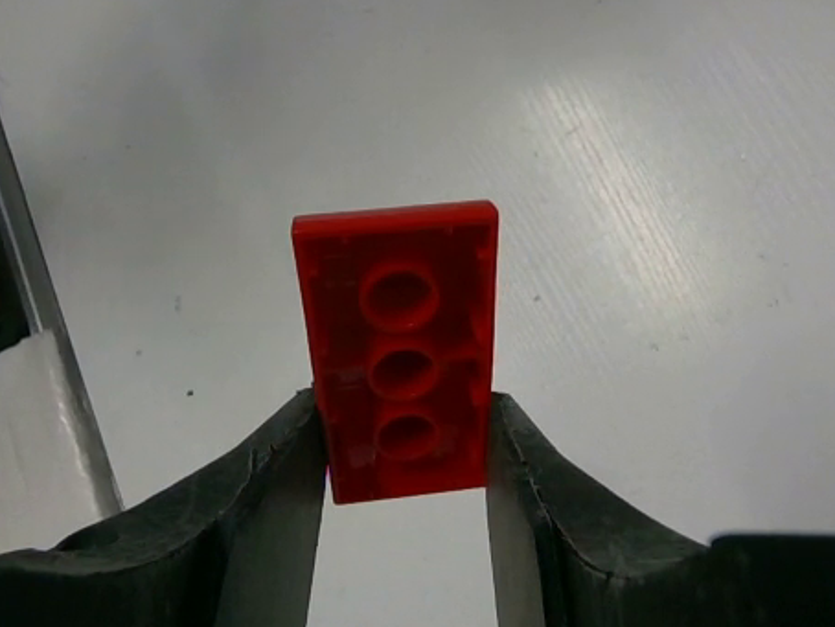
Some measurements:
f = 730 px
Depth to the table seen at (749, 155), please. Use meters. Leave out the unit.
0.352

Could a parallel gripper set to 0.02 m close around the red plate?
no

